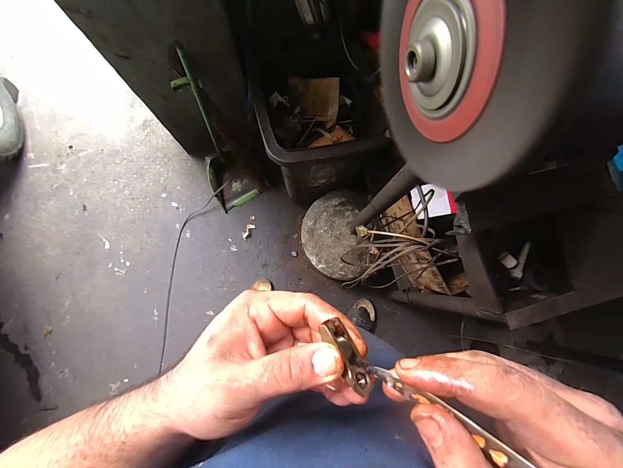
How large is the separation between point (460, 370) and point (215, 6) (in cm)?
95.3

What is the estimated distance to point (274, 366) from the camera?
0.476 ft

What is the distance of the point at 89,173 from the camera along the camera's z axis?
60.42 inches

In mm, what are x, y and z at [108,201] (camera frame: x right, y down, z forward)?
(-1109, -175, 1496)

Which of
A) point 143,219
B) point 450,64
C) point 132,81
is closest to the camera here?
point 450,64

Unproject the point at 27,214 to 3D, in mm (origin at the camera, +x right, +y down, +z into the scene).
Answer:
(-1611, -111, 1554)

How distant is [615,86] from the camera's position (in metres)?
0.133

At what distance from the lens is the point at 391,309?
1337 mm

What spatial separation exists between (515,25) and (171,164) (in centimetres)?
165.1

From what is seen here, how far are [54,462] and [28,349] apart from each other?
181.6 cm

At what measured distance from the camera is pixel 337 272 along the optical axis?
1131 millimetres

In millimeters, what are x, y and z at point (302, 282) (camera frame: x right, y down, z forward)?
(-43, 236, 1338)

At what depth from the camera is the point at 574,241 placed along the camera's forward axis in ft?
0.998

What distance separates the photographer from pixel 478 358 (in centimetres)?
13.1

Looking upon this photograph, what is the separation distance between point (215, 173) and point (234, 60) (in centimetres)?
57.6

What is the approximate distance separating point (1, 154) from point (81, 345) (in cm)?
107.1

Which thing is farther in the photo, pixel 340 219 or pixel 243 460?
pixel 340 219

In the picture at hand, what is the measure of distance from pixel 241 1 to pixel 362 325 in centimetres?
126.4

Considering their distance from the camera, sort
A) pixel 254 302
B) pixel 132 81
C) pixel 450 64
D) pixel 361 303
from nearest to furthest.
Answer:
pixel 450 64 < pixel 254 302 < pixel 132 81 < pixel 361 303

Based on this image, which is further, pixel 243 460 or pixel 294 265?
pixel 294 265

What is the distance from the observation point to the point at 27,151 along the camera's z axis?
62.46 inches

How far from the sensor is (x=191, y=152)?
144.7 centimetres

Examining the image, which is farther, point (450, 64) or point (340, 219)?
point (340, 219)
